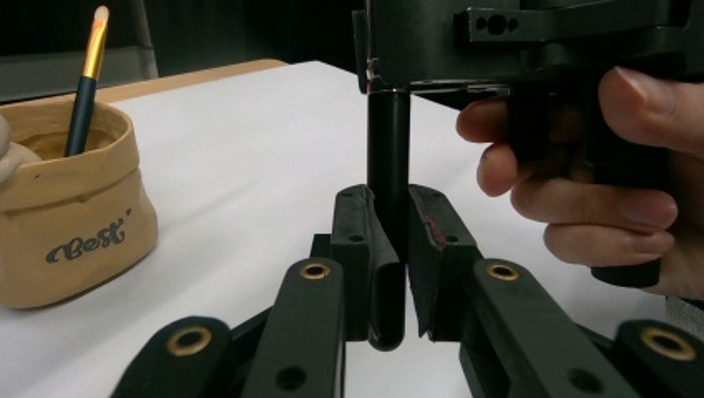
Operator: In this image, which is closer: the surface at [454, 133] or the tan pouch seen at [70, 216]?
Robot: The tan pouch seen at [70, 216] is in front.
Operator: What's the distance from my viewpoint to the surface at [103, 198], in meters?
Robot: I'd estimate 0.169 m.
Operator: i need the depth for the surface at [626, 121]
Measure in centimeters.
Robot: Around 10.0 cm.
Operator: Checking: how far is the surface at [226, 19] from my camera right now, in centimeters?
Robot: Somewhere near 206.6 cm.
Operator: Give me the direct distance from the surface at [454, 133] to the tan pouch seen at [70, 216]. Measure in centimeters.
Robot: Approximately 36.9 cm.
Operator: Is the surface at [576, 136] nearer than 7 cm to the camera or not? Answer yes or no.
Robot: no
